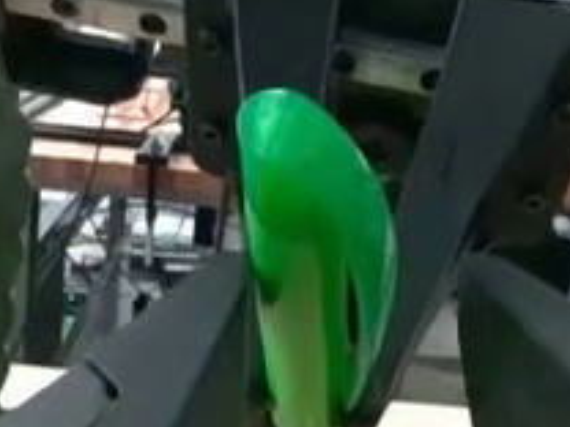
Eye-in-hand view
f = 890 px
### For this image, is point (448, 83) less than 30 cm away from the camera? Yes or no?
Yes

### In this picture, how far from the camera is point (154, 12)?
18.2 cm

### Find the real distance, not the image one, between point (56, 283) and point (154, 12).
221.3 cm

